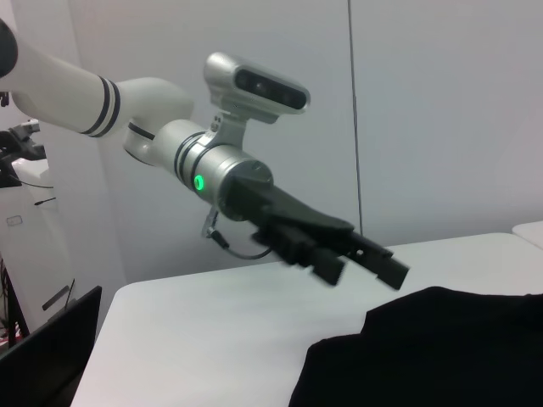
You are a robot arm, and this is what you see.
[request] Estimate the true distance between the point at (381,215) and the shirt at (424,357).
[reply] 39.5 cm.
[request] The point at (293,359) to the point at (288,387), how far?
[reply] 4.8 cm.
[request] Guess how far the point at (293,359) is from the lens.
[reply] 53.0 cm.
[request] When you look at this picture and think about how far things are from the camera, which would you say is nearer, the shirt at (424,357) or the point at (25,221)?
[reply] The shirt at (424,357).
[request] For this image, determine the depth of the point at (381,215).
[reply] 86.5 cm.
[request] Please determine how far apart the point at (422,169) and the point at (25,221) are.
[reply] 151.7 cm.
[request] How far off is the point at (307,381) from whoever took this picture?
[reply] 47.9 cm.
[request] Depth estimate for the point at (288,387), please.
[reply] 48.5 cm.
